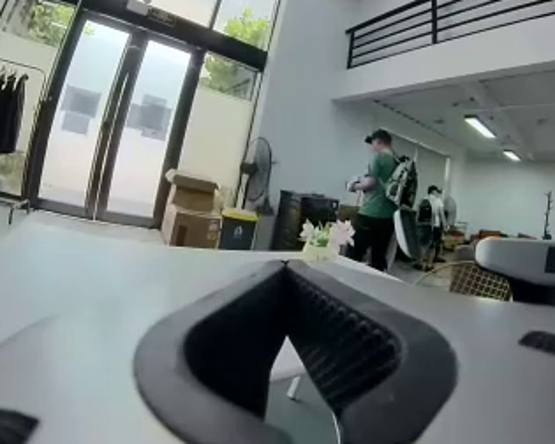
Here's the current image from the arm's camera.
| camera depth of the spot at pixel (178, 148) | 10.1 feet. |
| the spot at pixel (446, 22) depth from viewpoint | 7.4 feet. |
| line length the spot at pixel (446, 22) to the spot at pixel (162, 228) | 13.9 feet. |
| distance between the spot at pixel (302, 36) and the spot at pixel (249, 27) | 2.6 feet. |
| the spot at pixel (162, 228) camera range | 10.0 feet. |
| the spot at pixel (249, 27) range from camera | 10.0 feet. |
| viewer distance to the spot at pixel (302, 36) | 10.3 feet. |
